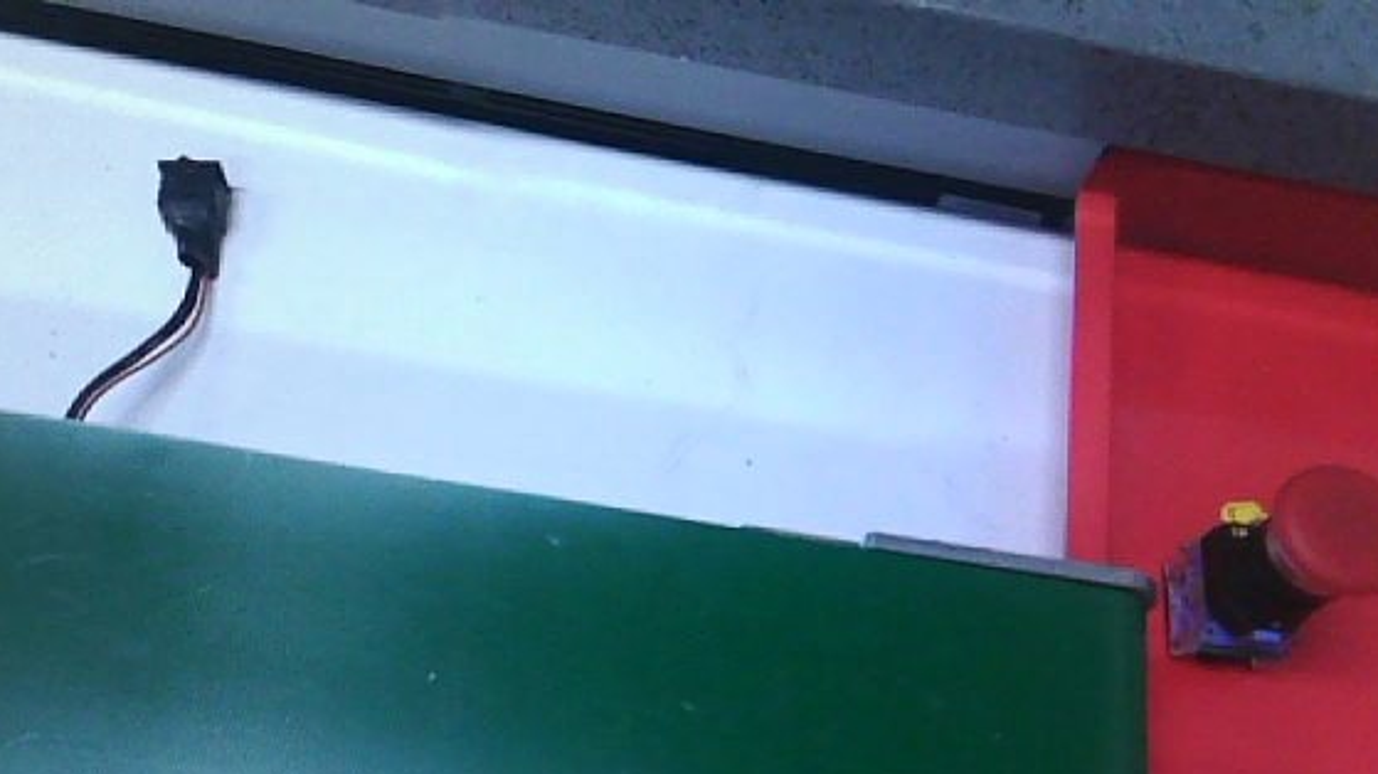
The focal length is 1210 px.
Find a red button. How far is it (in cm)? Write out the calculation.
Position in the image: (1342, 536)
Edge pixels: (1334, 464), (1346, 591)
Span in the image = sqrt((1346 - 1334)^2 + (591 - 464)^2) = 128 px
Actual span ≈ 3.6 cm
Distance = focal length * actual span / span in the image = 1210 * 3.6 / 128 = 34.0 cm
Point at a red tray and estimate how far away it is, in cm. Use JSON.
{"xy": [1260, 319], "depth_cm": 44.4}
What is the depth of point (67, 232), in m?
0.410
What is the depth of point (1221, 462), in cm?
42.0
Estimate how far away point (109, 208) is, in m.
0.416
